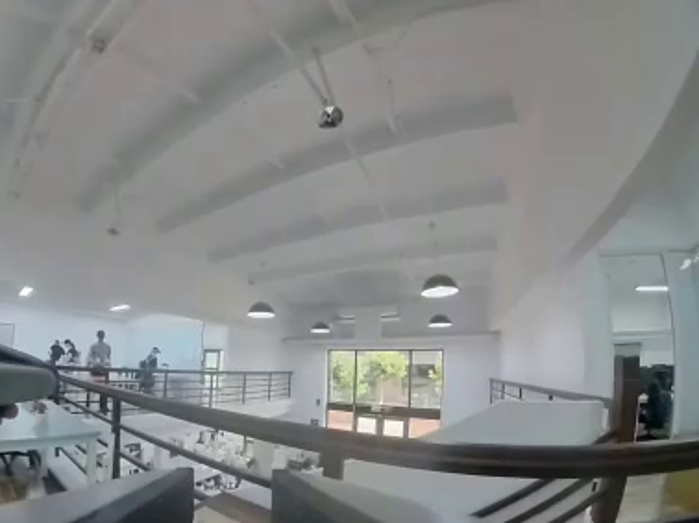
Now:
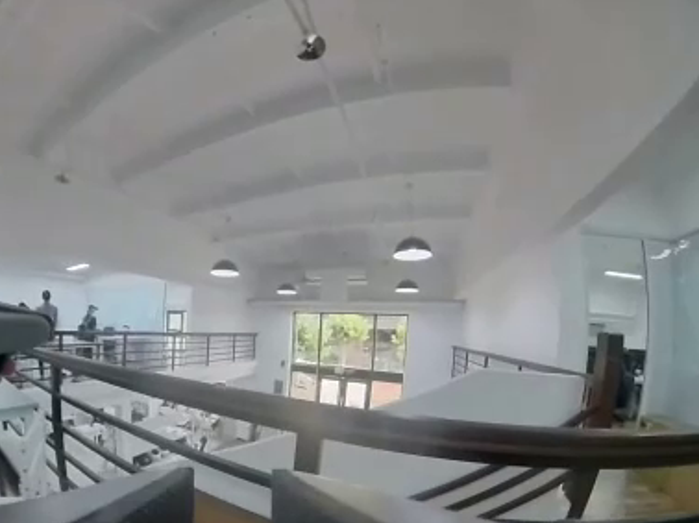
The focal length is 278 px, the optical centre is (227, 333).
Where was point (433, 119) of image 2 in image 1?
[449, 160]
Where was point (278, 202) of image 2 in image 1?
[309, 246]
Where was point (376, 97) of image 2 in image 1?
[393, 146]
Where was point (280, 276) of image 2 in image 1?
[313, 315]
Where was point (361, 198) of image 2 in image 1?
[388, 238]
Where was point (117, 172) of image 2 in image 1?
[159, 223]
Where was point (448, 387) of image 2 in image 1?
[473, 417]
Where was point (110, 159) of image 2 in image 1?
[153, 212]
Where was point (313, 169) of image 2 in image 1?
[340, 214]
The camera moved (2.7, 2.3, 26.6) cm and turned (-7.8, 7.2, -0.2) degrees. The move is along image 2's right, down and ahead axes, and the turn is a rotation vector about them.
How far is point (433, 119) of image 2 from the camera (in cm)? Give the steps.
Match in image 1: (449, 160)
Lens distortion: too large to triangulate
Depth ≈ 244.5 cm
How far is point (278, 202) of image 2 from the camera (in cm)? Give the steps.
Match in image 1: (309, 246)
Lens distortion: too large to triangulate
Depth ≈ 520.2 cm
